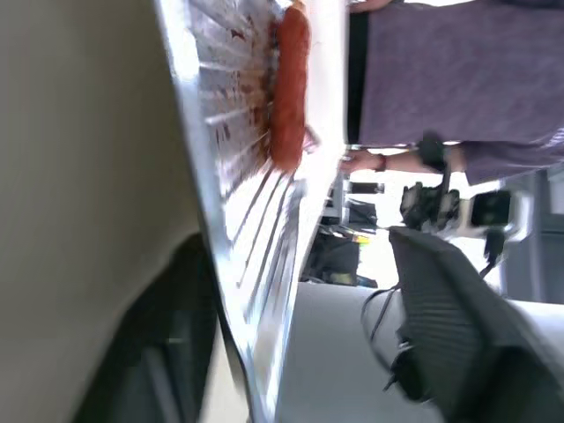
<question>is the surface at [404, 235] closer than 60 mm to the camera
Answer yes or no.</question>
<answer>no</answer>
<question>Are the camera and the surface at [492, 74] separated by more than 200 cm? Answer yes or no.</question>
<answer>no</answer>
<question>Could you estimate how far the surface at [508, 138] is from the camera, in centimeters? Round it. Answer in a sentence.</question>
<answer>Looking through the camera, the surface at [508, 138] is about 97 cm away.</answer>
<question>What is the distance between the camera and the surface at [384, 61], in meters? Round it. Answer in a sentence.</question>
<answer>The camera sees the surface at [384, 61] at a depth of 0.91 m.</answer>
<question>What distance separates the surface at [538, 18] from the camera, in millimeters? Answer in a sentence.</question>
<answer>The distance between the lens and the surface at [538, 18] is 849 mm.</answer>
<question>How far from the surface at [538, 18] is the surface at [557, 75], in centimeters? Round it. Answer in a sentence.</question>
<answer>The distance of the surface at [557, 75] from the surface at [538, 18] is about 15 cm.</answer>
